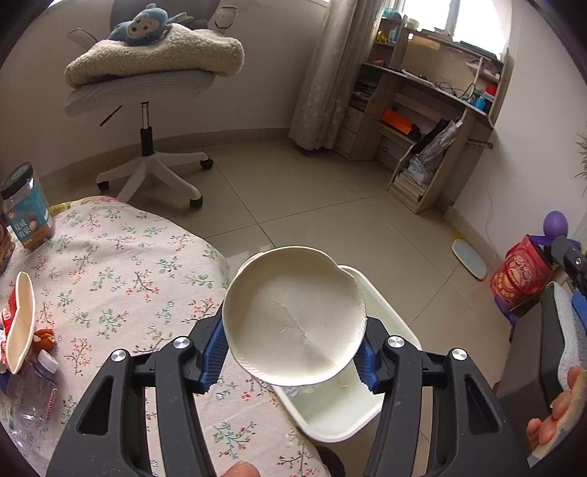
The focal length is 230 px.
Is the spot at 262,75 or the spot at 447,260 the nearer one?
The spot at 447,260.
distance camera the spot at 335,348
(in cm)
~7.9 cm.
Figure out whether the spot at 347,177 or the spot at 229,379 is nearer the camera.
The spot at 229,379.
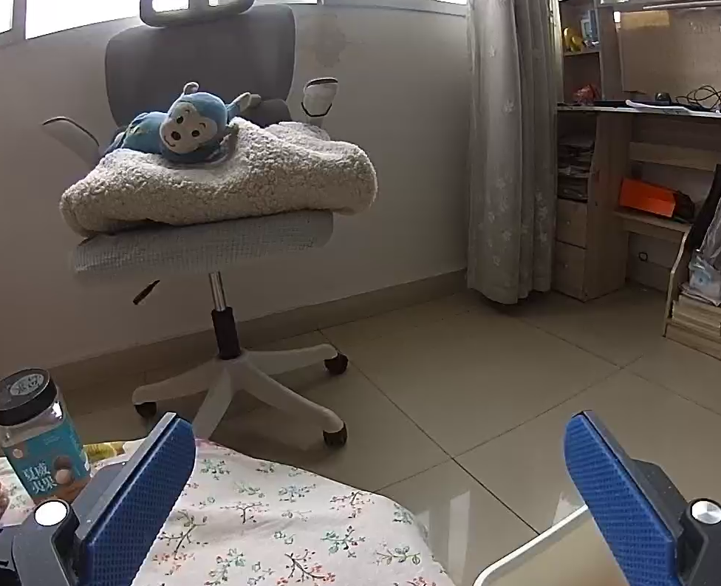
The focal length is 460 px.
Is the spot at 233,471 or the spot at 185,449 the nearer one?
The spot at 185,449.
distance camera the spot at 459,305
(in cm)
~161.0 cm.
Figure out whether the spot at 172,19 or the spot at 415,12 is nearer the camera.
The spot at 172,19.
